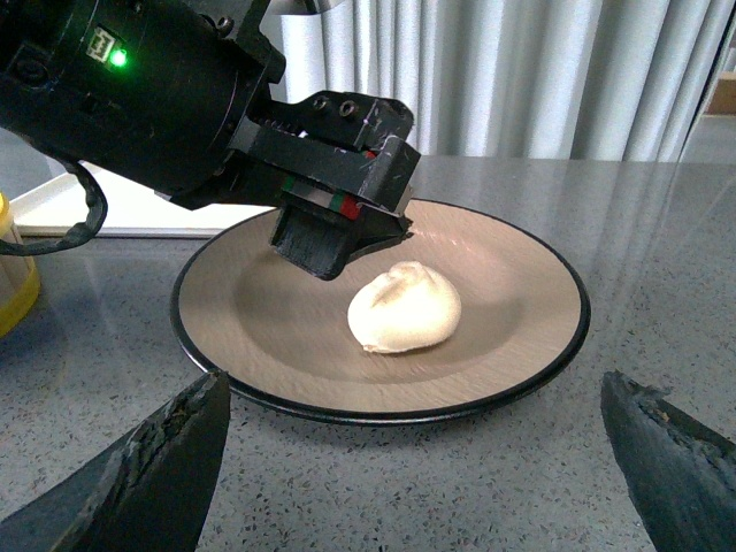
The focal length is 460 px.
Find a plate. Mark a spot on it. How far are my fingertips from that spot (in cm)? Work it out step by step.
Where the fingertips would meet: at (404, 384), depth ≈ 10.0 cm
Plate: at (257, 319), depth ≈ 26.0 cm
Ahead = object depth − fingertip depth = 26.0 − 10.0 = 16.0 cm
Right of the fingertips ≈ -7.1 cm
Down from the fingertips ≈ -0.1 cm
Total distance = √(ahead² + right² + down²) = √(16.0² + (-7.1)² + (-0.1)²) = 17.5 cm
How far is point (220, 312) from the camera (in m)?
0.237
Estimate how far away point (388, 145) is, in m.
0.146
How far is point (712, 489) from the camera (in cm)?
7.0
